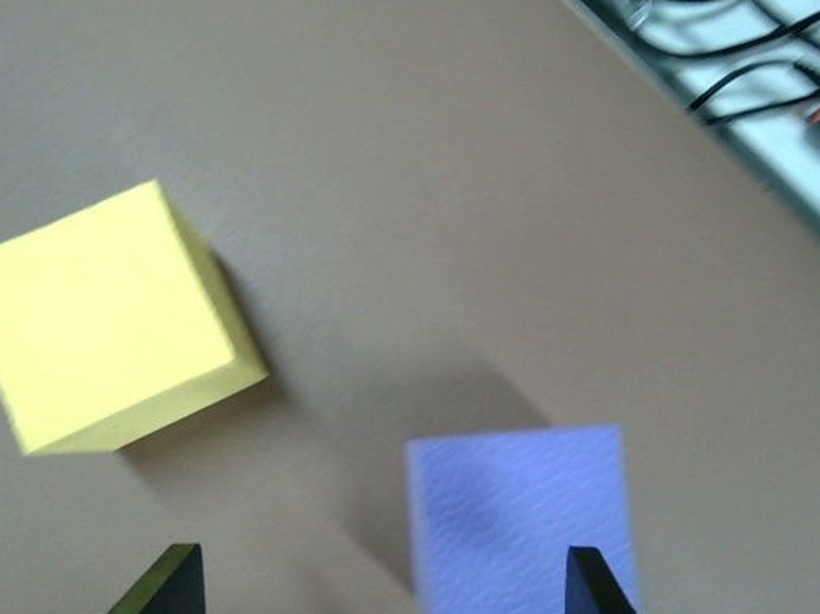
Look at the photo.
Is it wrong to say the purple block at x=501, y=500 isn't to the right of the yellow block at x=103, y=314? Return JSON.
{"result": "yes"}
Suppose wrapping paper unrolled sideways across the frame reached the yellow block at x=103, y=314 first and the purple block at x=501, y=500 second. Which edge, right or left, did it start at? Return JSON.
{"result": "left"}
